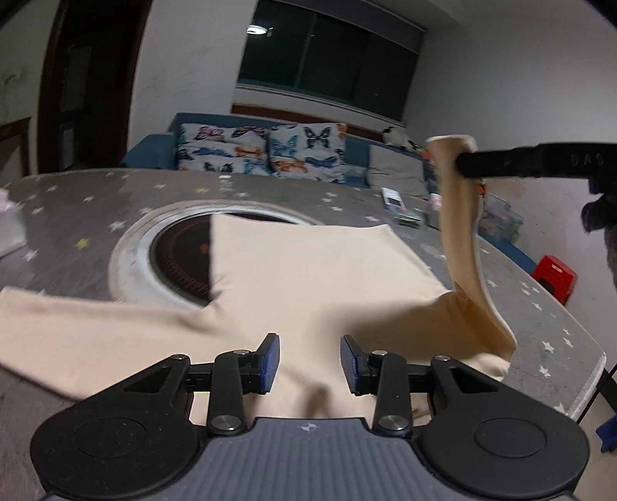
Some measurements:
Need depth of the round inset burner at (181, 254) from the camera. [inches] 12.0 in.
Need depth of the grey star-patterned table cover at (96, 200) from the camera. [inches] 14.3 in.
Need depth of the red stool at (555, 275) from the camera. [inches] 53.0 in.
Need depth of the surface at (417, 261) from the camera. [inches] 15.3 in.
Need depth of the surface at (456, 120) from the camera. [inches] 91.6 in.
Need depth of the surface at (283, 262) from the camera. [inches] 12.8 in.
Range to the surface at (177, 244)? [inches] 12.6 in.
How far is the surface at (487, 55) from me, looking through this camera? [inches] 69.5 in.
